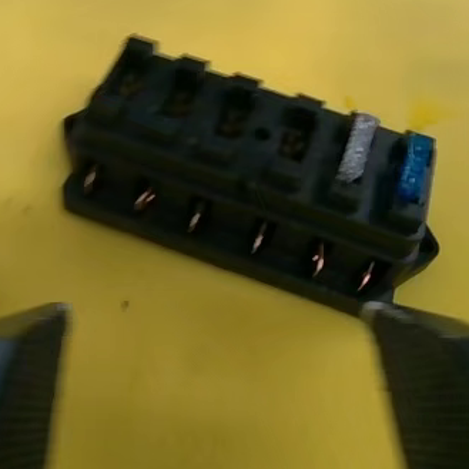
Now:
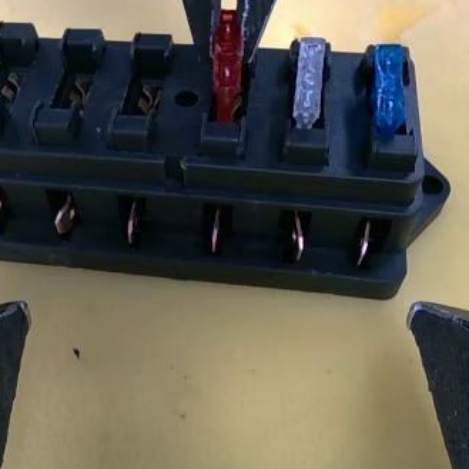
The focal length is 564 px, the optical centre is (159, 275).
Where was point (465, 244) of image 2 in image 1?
[432, 300]
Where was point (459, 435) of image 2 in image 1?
on the gripper
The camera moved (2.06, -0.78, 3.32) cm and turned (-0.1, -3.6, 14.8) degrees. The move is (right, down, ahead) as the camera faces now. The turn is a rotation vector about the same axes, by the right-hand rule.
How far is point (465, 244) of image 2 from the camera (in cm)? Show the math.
Match in image 1: (432, 300)
Lens distortion: too large to triangulate
Depth by eye: about 12.1 cm
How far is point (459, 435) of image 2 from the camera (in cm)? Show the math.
Match in image 1: it moves with the camera, so can't triangulate
Depth by eye: about 8.5 cm
